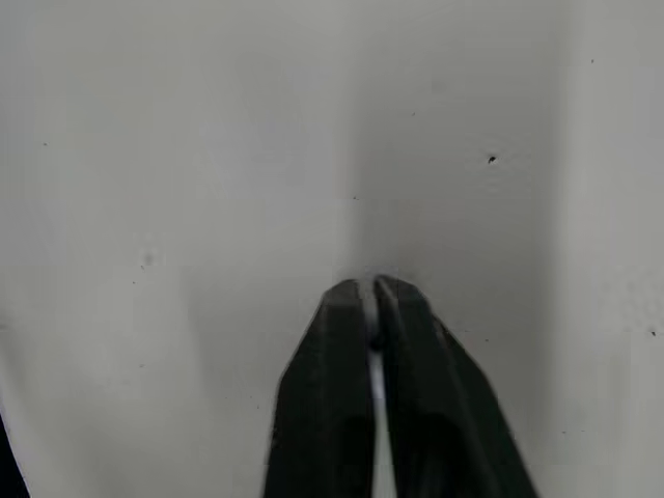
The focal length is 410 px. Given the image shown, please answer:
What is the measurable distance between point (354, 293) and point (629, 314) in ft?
0.252

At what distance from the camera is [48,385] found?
0.403ft

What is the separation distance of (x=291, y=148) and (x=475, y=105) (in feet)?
0.146

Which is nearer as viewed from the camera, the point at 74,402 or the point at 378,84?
the point at 378,84

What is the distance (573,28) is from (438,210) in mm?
49

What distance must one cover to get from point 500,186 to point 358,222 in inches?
1.41

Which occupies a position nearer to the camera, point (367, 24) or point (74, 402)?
point (367, 24)

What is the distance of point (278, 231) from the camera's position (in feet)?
0.337

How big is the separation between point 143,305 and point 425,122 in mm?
89

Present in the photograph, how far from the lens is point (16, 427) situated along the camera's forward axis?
128mm

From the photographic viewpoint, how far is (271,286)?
0.107m

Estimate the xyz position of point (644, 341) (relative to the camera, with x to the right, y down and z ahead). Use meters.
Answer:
(0.084, 0.024, 0.108)

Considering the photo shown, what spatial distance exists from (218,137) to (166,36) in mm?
25

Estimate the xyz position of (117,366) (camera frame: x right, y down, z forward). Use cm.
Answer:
(-6.4, 3.4, 11.9)

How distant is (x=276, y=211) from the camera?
0.101m

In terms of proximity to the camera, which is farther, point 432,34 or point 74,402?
point 74,402

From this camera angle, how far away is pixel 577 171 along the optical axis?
97 millimetres

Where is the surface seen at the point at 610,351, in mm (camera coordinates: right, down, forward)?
(75, 27, 109)

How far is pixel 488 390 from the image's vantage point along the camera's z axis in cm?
6.6

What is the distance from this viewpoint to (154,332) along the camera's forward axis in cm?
11.4

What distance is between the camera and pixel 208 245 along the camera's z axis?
10.5cm
